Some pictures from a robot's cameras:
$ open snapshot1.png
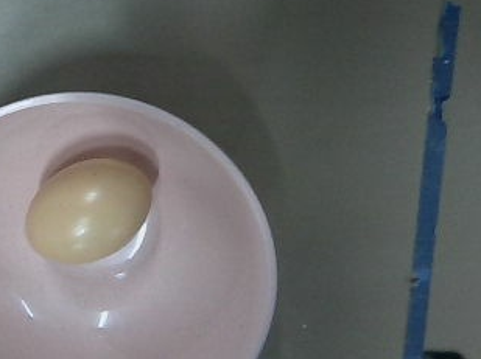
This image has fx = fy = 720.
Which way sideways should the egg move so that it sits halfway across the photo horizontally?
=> right
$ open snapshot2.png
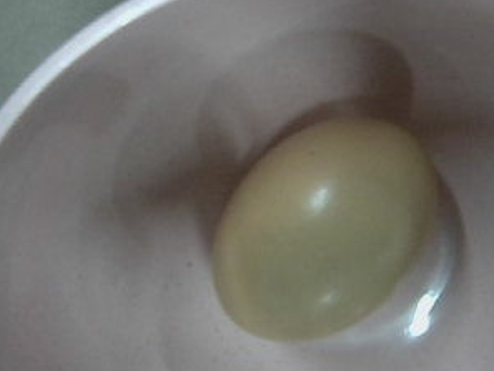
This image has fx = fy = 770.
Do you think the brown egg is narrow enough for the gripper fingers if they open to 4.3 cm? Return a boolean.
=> false
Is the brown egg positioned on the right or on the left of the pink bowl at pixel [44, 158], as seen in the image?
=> right
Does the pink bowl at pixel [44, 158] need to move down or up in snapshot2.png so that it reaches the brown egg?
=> down
